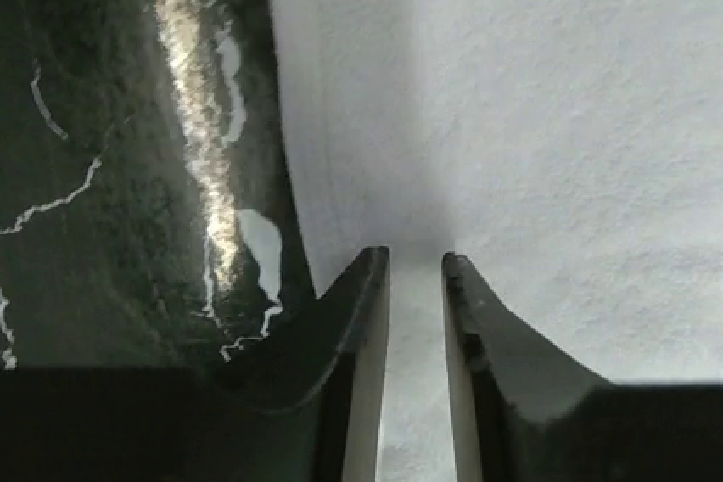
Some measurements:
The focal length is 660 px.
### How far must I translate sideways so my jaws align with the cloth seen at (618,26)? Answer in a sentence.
To be in line with the cloth seen at (618,26), the fingertips should slide 45 millimeters to the right.

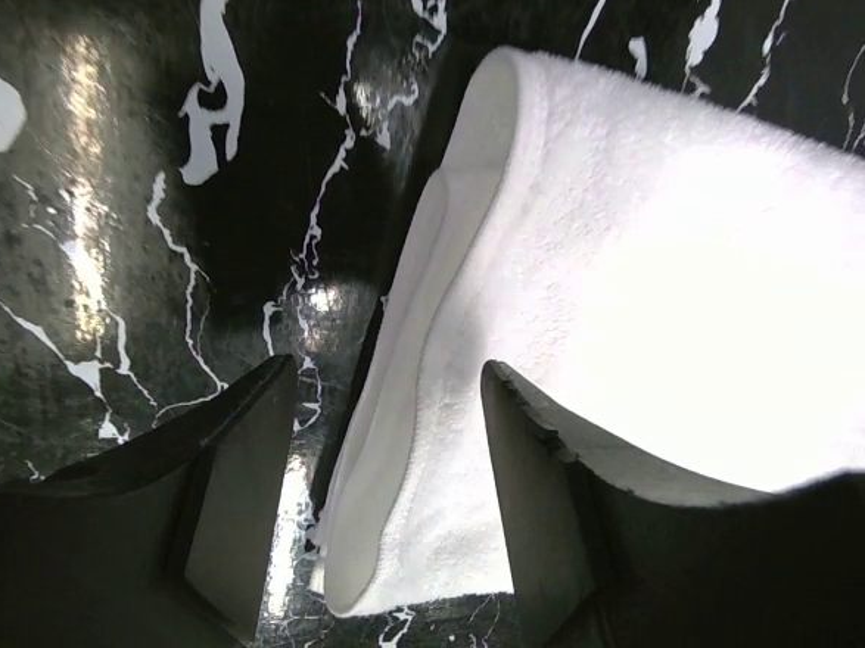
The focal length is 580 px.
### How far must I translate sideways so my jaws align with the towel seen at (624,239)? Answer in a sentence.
To be in line with the towel seen at (624,239), the fingertips should slide 63 millimeters to the right.

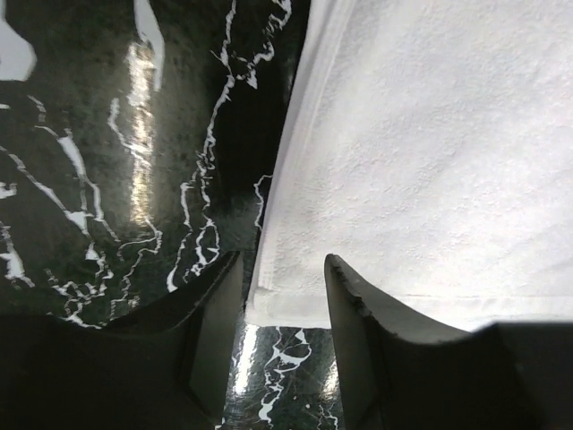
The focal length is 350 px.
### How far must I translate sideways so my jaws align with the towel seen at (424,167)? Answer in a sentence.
To be in line with the towel seen at (424,167), the fingertips should slide 70 millimeters to the right.

